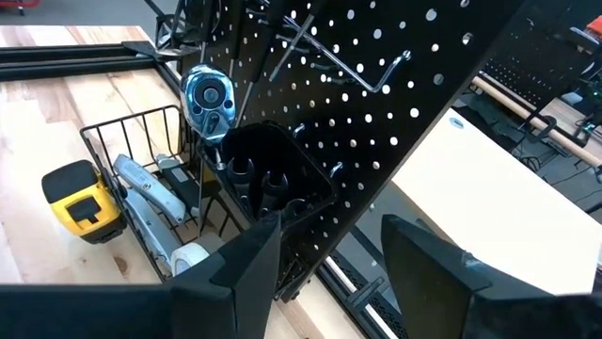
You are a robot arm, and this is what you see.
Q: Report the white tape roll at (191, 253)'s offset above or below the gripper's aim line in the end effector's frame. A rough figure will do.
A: down: 0.13 metres
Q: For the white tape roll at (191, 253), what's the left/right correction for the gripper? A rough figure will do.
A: left: 0.12 metres
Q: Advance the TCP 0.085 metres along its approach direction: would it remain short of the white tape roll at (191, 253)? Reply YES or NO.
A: YES
